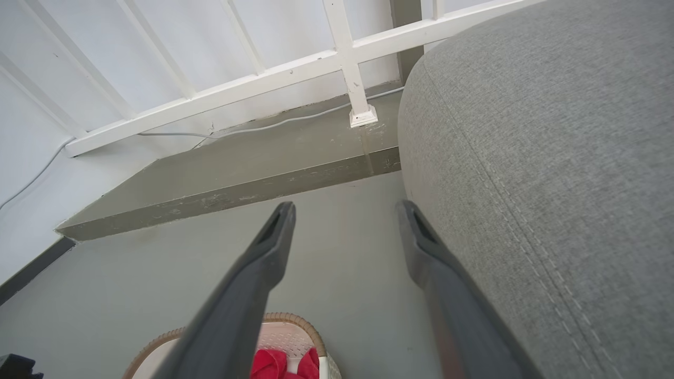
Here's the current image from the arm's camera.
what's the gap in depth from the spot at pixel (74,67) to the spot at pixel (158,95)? about 18.4 centimetres
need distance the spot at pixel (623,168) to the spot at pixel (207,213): about 78.3 centimetres
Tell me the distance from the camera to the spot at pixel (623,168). about 11.1 centimetres
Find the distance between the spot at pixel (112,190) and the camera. about 84.0 centimetres
